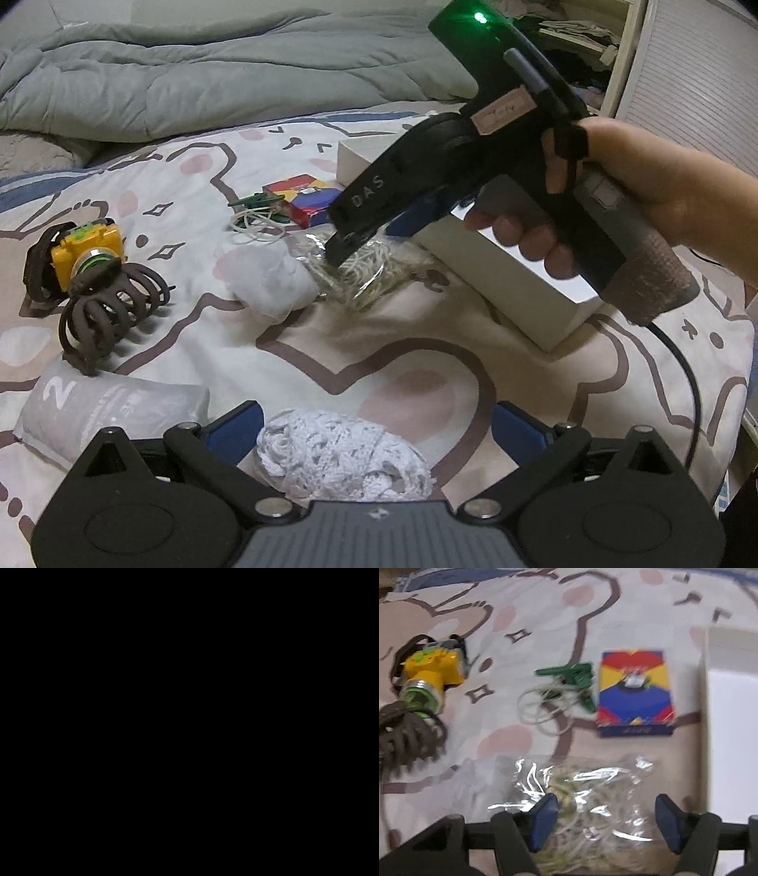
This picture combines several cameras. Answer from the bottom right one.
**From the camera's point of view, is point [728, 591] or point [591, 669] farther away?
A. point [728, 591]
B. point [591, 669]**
A

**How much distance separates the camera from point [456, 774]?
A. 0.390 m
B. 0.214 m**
B

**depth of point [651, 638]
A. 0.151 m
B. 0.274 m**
B

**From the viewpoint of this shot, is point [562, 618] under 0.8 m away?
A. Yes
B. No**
A

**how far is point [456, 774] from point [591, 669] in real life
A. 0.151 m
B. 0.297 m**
A

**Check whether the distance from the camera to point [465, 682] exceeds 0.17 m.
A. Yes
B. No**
A

